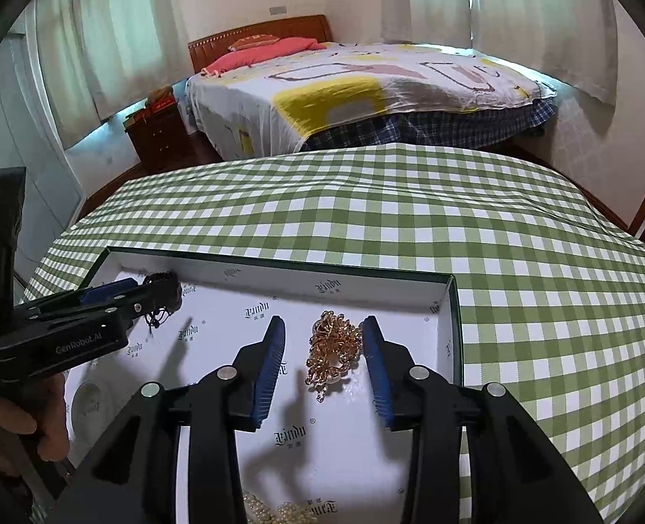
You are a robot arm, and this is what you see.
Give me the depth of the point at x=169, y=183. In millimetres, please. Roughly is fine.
about 415 millimetres

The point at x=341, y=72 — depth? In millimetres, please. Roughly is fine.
about 482 millimetres

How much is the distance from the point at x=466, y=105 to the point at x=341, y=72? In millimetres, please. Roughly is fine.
about 351 millimetres

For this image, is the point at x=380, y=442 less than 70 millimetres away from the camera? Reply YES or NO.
NO

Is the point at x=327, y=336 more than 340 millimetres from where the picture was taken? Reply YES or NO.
NO

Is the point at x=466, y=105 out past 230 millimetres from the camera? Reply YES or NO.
YES

